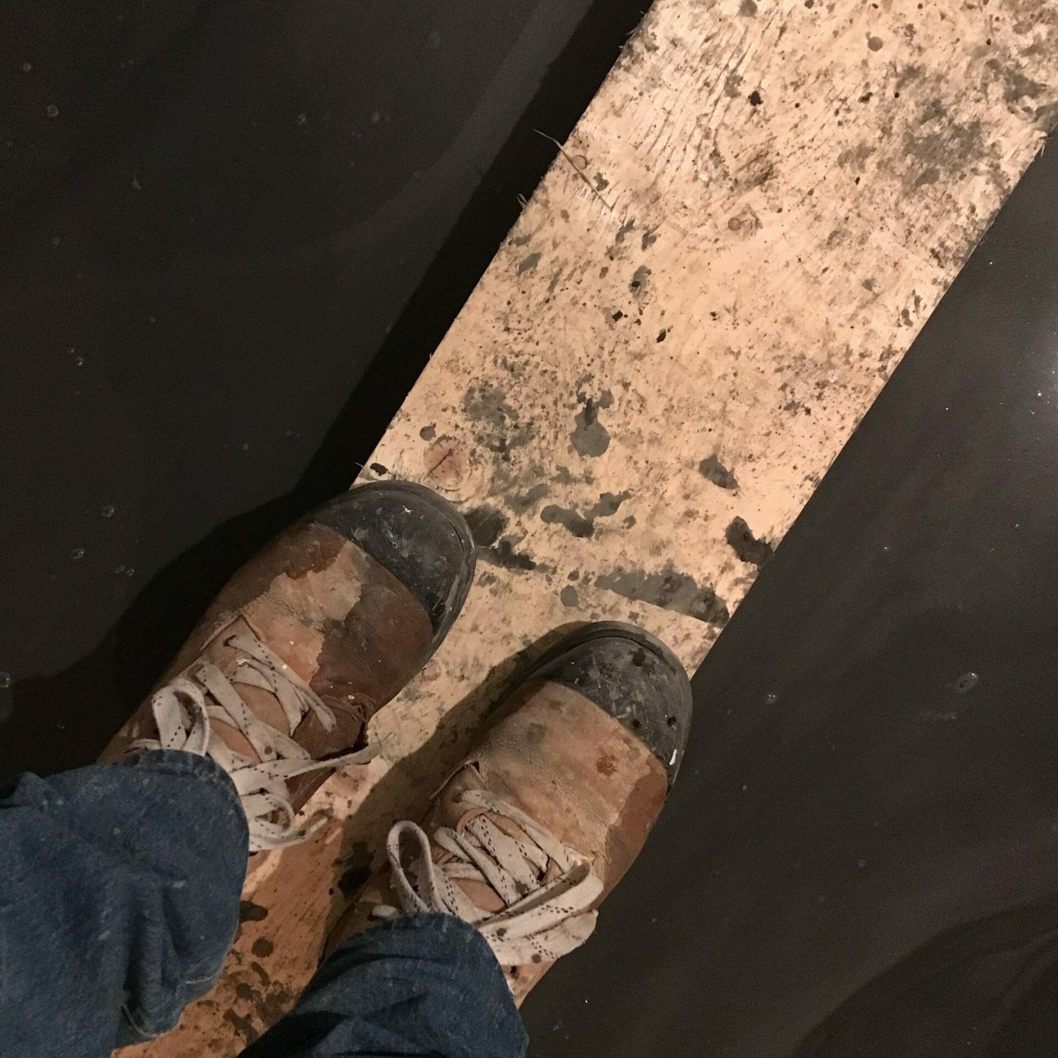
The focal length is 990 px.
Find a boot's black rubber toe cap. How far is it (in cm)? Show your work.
Pixel: (626, 684)
Opposite edges: (565, 637), (687, 730)
Apparent span = √((687 - 565)² + (730 - 637)²) = 153 px
Physical span ≈ 8.3 cm
Depth = focal length × physical span / apparent span = 990 × 8.3 / 153 = 53.7 cm
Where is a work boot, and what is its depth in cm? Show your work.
Pixel: (545, 804)
Opposite edges: (332, 947), (665, 648)
Apparent span = √((665 - 332)² + (947 - 648)²) = 448 px
Physical span ≈ 23.4 cm
Depth = focal length × physical span / apparent span = 990 × 23.4 / 448 = 51.7 cm
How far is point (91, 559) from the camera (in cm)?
60.9
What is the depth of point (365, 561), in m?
0.523
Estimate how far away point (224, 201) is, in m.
0.603
